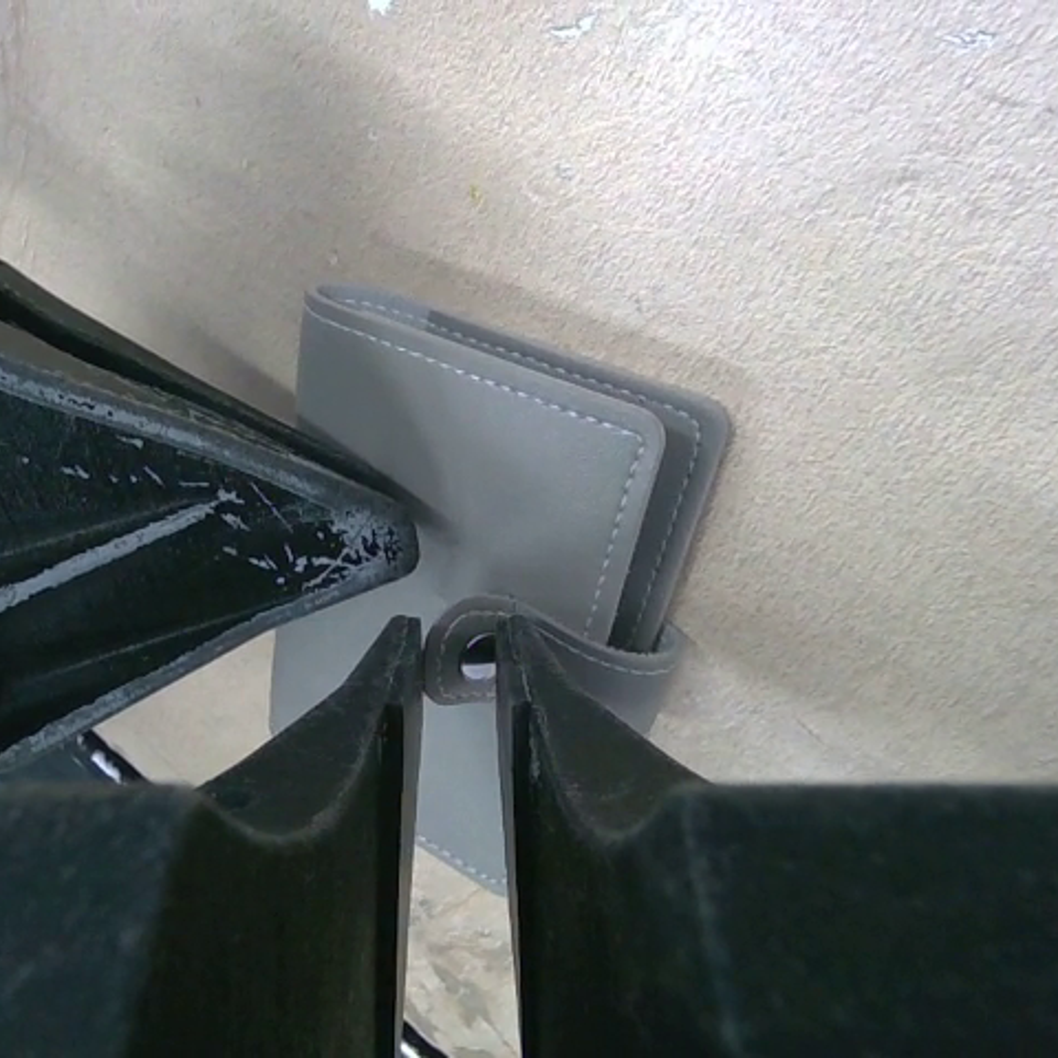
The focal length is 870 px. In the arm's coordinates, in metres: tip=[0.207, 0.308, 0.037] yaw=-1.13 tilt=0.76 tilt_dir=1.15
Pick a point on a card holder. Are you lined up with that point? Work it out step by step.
Card holder: pixel (552, 472)
Going straight down, the gripper lands at: (464, 629)
Gap right in the picture ≈ 0.014 m
Gap up in the picture ≈ 0.029 m
Picture right, in the arm's axes = (cos(yaw), sin(yaw)) = (cos(-1.13), sin(-1.13)) = (0.427, -0.904)
Picture up, in the arm's axes = (-sin(yaw), cos(yaw)) = (0.904, 0.427)
Move = gap right * picture right + gap up * picture up = 0.014 * (0.427, -0.904) + 0.029 * (0.904, 0.427) = (0.032, 0.000) m
Goal = tip + move = (0.207, 0.308) + (0.032, 0.000) = (0.239, 0.308) m
Distance to move = sqrt(0.032^2 + 0.000^2) = 0.032 m
Lined up (within 0.02 m)? 0.032 >= 0.02, so no
